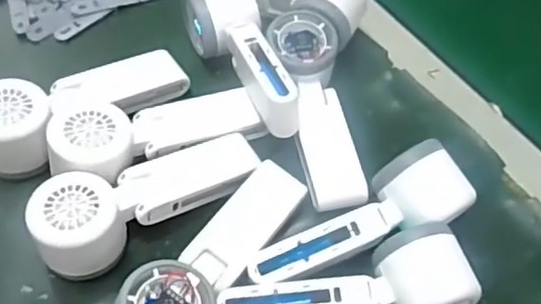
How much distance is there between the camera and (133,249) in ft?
1.456

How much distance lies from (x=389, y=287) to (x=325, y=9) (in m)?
0.240

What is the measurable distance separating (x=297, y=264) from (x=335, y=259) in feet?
0.084

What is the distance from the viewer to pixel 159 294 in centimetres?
36.8

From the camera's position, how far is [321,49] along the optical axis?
0.492m

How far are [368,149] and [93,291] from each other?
0.775ft

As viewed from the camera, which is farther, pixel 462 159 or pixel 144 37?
pixel 144 37

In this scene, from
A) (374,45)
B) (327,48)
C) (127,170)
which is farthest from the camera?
(374,45)

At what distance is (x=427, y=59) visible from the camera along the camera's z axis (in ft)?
1.827

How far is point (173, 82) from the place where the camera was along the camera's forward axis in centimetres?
50.8

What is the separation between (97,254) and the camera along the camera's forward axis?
403 millimetres

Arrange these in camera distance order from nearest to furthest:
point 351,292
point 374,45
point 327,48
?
1. point 351,292
2. point 327,48
3. point 374,45

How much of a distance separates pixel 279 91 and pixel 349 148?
0.227 ft

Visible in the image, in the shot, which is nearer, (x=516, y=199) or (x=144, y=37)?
(x=516, y=199)

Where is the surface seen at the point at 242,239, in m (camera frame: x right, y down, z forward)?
(-0.019, 0.060, 0.421)

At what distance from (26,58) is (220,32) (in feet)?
0.567

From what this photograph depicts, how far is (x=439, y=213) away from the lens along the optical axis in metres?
0.410

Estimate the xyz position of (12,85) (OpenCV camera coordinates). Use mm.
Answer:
(-188, -49, 457)

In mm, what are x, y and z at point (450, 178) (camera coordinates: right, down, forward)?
(126, 19, 426)

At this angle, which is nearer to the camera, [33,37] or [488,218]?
[488,218]

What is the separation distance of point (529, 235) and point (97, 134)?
1.050 ft

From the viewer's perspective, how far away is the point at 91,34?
1.840ft

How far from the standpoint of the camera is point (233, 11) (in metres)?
0.517
